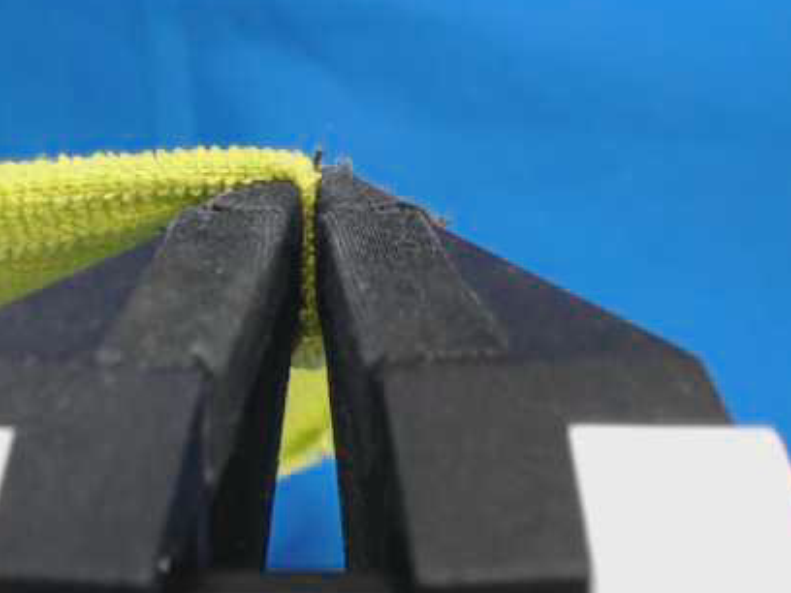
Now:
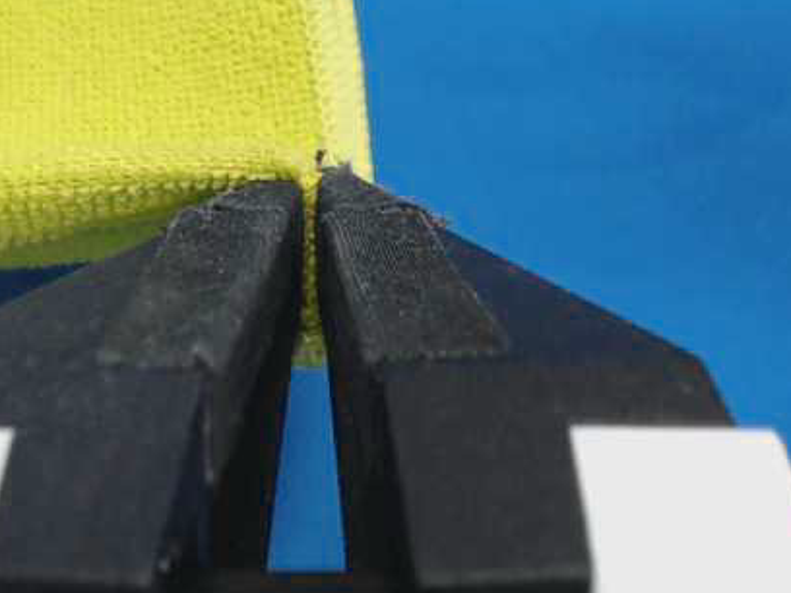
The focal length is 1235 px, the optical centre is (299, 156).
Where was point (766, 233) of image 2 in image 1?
out of view
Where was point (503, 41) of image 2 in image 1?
hidden
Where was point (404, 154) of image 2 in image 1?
out of view
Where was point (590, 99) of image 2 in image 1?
out of view
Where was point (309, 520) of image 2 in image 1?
out of view
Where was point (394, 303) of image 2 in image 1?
on the gripper
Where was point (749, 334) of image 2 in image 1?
out of view
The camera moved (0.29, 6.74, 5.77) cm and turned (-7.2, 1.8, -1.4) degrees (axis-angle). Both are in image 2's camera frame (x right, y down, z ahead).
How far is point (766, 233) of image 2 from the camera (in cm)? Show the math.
Match in image 1: out of view, so can't triangulate
Depth ≈ 19.7 cm
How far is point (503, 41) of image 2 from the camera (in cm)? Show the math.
Match in image 1: hidden, so can't triangulate
Depth ≈ 20.3 cm
